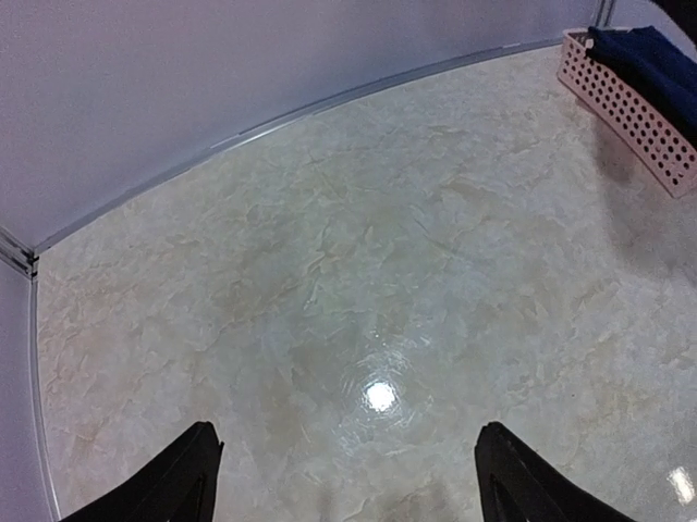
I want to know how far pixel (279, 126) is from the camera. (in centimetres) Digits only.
47.2
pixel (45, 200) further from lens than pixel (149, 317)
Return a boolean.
true
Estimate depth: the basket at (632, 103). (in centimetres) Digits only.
36.4
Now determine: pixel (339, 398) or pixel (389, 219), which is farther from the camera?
pixel (389, 219)
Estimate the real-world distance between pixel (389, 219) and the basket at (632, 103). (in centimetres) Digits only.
37.5
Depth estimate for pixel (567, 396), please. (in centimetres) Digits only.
26.8
